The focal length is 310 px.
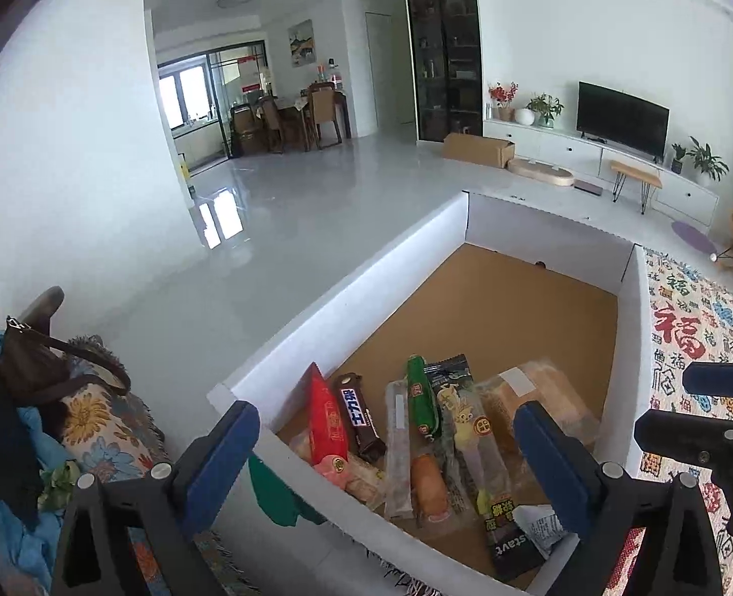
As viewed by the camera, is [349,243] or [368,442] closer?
[368,442]

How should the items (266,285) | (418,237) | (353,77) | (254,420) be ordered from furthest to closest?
(353,77) → (266,285) → (418,237) → (254,420)

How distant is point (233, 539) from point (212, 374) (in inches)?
24.85

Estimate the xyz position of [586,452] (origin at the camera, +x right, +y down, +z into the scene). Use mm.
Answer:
(63, 44, 65)

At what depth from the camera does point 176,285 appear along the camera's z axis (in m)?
1.601

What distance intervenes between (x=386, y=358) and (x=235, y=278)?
141.2 cm

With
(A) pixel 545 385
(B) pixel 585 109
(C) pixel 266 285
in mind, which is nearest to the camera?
(A) pixel 545 385

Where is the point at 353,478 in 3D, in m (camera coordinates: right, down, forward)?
(-0.013, 0.156, 0.240)

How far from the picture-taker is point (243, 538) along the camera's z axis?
61.6cm

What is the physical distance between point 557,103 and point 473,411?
308.1 centimetres

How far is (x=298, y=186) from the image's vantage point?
8.578 feet

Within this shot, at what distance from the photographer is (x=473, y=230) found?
1.686ft

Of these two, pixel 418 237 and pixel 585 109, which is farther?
pixel 585 109

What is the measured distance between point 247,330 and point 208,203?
2101 millimetres

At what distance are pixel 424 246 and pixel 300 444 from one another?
29.7 centimetres

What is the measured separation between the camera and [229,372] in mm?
1082

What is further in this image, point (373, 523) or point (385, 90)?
point (385, 90)

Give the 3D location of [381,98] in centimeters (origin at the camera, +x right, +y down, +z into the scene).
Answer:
(17.2, -281.6, 376.5)

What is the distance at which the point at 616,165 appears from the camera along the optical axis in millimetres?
1768

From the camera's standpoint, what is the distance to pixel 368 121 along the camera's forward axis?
393.7 centimetres

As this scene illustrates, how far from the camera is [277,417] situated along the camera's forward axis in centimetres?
29.2

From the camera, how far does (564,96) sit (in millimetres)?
1955

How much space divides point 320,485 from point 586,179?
3.012 meters
